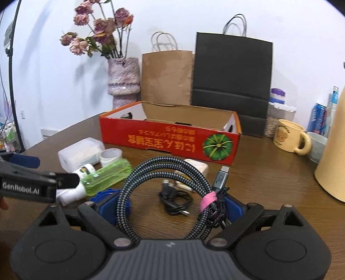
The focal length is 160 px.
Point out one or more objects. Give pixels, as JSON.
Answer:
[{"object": "braided cable coil", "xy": [162, 186]}, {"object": "pink tie", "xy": [207, 200]}]

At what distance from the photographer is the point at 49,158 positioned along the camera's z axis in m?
0.324

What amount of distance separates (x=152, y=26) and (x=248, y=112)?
514mm

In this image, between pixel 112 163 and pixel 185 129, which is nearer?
pixel 112 163

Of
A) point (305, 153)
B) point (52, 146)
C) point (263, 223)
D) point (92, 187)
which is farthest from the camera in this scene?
point (52, 146)

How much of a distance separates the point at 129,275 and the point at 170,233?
0.156m

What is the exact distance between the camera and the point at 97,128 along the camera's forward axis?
518 millimetres

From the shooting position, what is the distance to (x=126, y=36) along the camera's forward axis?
60.8 cm

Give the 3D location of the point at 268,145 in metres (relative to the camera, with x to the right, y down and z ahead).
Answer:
(0.291, 0.011, 0.437)

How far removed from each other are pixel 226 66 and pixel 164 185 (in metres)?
0.419

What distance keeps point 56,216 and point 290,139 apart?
1.713ft

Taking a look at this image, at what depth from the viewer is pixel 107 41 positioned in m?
0.468

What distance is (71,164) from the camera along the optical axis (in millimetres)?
255

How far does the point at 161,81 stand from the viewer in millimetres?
582

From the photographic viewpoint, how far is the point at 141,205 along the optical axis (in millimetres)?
215

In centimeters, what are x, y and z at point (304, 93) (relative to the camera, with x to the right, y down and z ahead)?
(53.5, -20.5, 48.4)

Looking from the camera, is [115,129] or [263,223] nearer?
[263,223]

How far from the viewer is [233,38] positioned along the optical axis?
422mm
